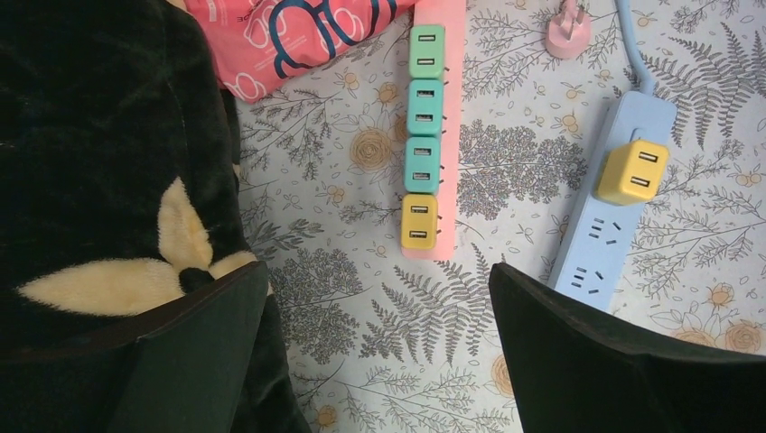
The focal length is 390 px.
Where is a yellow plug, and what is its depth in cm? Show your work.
Position in the image: (637, 161)
Opposite edges: (622, 205), (643, 140)
Span in the image = sqrt((643 - 622)^2 + (205 - 140)^2) = 68 px
Real span: about 4.8 cm
Distance from the camera = focal length * real span / span in the image = 390 * 4.8 / 68 = 27.5 cm
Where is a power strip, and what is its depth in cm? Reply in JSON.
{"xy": [586, 272], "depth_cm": 30.9}
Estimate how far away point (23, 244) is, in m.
0.194
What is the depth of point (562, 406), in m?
0.091
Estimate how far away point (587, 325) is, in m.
0.087
